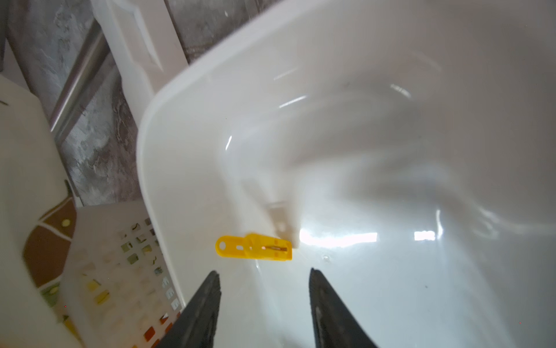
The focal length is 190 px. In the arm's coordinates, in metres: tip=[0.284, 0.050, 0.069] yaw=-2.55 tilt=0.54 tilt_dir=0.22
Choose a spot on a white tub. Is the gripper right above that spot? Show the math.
White tub: at (390, 120)
Spot straight below the gripper: (306, 224)
Offset right in the picture: about 0.043 m
Offset up in the picture: about 0.071 m
Picture right, in the arm's axes = (cos(yaw), sin(yaw)) = (cos(-2.55), sin(-2.55)) = (-0.830, -0.558)
Picture up, in the arm's axes = (-sin(yaw), cos(yaw)) = (0.558, -0.830)
Move = offset right * picture right + offset up * picture up = 0.043 * (-0.830, -0.558) + 0.071 * (0.558, -0.830) = (0.004, -0.083) m
Target = tip + move = (0.284, 0.050) + (0.004, -0.083) = (0.288, -0.033) m
Length of the move = sqrt(0.004^2 + (-0.083)^2) = 0.083 m
Lined up (within 0.02 m)? 0.083 >= 0.02, so no
